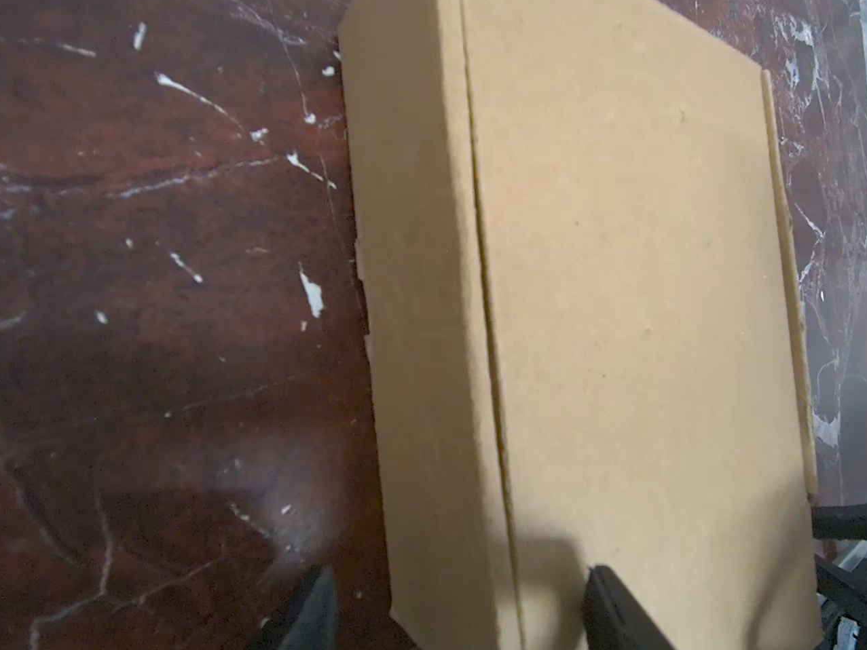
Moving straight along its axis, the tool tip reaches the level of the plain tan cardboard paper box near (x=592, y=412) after 24 millimetres.
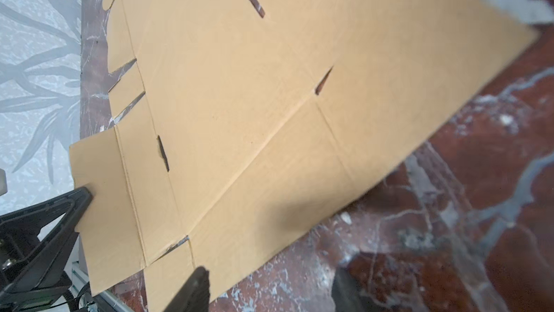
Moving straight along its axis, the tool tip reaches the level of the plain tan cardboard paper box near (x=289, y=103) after 51 millimetres.
